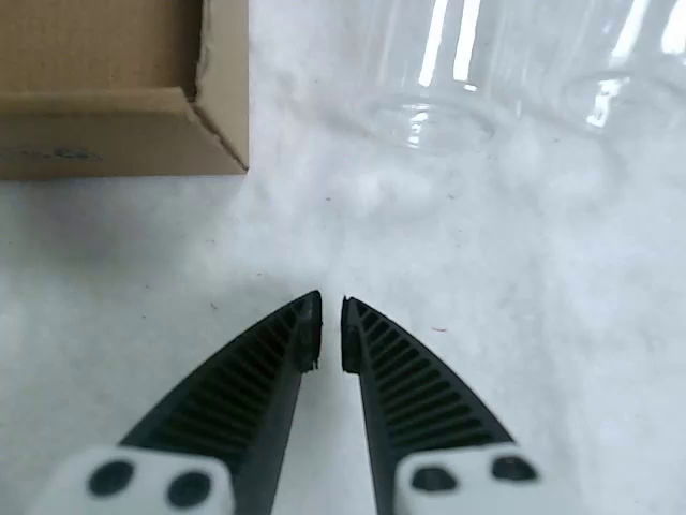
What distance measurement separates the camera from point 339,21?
20.4 cm

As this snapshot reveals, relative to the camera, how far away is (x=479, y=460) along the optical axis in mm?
76

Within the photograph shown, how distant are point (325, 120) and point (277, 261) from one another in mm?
61

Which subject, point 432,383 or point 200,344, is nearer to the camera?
point 432,383

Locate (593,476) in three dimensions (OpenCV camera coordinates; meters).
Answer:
(0.091, 0.082, 0.182)

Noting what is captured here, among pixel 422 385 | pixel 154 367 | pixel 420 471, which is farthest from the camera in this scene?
pixel 154 367

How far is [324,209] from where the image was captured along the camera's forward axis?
0.623 ft

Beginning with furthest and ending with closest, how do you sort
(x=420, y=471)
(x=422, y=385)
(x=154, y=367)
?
(x=154, y=367) > (x=422, y=385) > (x=420, y=471)

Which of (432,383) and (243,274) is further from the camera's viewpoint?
(243,274)

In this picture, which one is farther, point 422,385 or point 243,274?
point 243,274

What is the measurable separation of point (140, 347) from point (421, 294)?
109 mm

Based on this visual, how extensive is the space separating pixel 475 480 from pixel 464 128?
156 mm

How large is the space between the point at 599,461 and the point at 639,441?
0.017m

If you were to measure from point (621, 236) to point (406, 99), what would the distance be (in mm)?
102

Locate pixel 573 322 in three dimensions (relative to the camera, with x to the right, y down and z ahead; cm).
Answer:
(8.6, 2.5, 18.8)

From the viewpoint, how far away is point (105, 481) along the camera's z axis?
72 millimetres

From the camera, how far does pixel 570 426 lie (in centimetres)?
18.4

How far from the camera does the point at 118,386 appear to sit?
182 mm

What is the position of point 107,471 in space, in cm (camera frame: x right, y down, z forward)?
(-3.7, 3.2, 7.3)

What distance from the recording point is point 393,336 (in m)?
0.120

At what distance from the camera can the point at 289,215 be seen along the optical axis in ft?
0.621

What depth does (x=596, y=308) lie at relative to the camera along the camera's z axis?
0.621 ft

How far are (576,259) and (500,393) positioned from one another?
0.061 meters
